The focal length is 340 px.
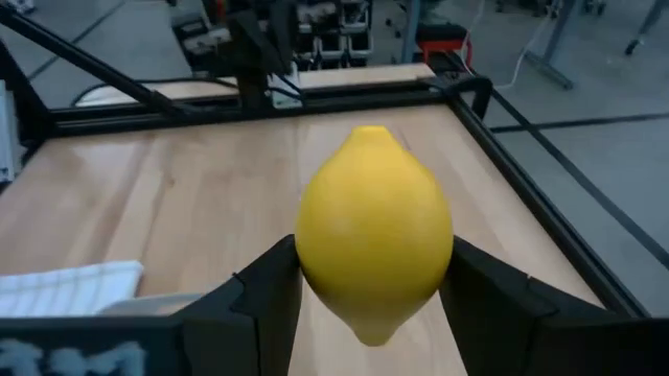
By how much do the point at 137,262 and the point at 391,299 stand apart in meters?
0.364

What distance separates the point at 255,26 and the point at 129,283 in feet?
0.972

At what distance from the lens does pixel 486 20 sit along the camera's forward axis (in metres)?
3.444

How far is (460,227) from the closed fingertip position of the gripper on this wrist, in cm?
33.6

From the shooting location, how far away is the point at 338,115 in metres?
0.603

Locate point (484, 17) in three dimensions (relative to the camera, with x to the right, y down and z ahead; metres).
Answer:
(1.561, -1.810, 3.523)

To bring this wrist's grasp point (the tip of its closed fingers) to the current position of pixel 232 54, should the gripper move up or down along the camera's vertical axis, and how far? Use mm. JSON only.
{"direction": "up", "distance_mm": 173}

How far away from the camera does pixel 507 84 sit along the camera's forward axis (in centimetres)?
245.6

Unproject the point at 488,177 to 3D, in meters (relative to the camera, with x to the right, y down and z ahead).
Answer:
(0.217, -0.017, 0.479)

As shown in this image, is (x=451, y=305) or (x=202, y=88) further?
(x=202, y=88)

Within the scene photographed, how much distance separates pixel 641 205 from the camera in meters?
1.587

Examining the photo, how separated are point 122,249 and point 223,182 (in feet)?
0.483

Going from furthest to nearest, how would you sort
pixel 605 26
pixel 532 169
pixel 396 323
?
1. pixel 605 26
2. pixel 532 169
3. pixel 396 323

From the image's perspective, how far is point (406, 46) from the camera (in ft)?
7.543

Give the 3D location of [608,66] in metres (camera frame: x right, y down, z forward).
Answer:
(2.170, -0.978, 2.658)

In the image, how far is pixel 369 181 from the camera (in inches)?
3.12

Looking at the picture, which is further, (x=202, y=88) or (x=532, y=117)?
(x=532, y=117)

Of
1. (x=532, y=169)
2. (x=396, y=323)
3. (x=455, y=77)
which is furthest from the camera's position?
(x=532, y=169)

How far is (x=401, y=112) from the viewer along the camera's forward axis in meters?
0.607

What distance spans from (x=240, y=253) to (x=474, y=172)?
0.337 m

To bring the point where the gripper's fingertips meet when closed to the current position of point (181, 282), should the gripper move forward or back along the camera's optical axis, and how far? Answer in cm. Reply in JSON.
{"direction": "forward", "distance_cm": 25.1}

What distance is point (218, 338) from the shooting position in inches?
1.75

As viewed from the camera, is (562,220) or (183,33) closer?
(183,33)

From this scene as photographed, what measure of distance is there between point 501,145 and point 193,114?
50.1cm

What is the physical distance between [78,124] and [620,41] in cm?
407.0

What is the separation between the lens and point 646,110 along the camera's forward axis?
7.159 ft

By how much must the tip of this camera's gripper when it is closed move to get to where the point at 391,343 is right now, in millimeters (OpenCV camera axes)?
(41, 124, 203)
